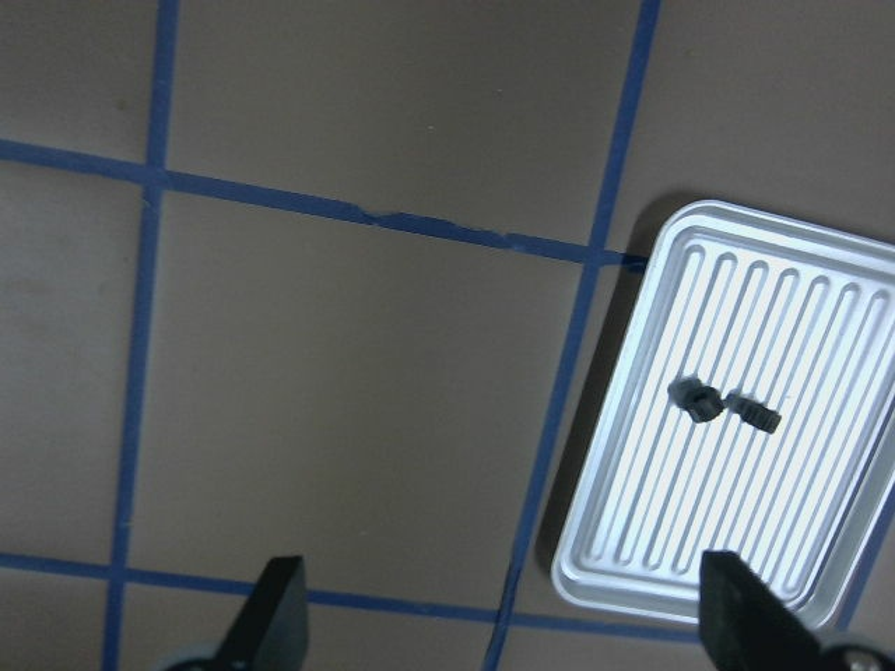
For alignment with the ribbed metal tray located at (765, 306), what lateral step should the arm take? 6.8 in to the right
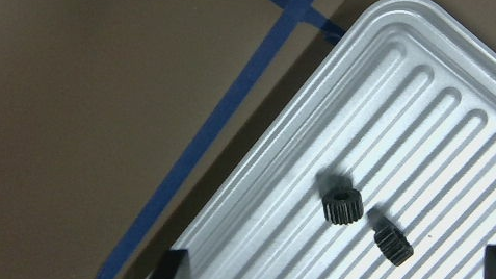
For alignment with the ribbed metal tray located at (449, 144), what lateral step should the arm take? 2.9 in to the right
